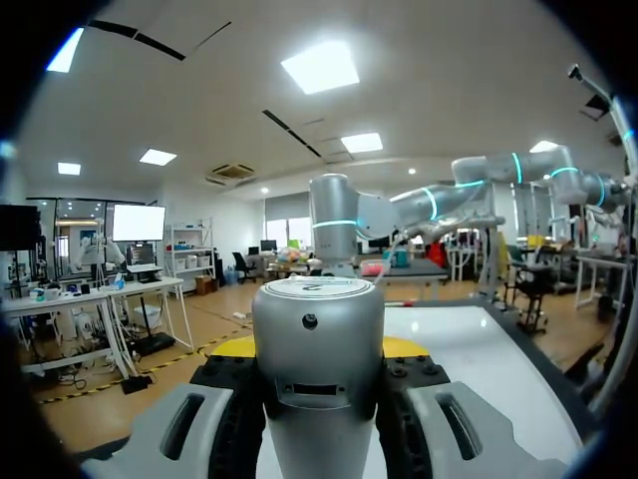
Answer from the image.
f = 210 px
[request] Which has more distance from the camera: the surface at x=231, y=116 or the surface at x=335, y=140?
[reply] surface at x=335, y=140
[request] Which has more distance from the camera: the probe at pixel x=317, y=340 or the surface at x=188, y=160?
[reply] surface at x=188, y=160
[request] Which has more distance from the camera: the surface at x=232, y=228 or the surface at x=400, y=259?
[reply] surface at x=232, y=228
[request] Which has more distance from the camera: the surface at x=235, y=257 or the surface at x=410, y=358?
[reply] surface at x=235, y=257
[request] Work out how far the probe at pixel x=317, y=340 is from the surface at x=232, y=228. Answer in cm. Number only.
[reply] 578
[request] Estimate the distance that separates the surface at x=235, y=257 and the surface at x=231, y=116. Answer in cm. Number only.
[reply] 377
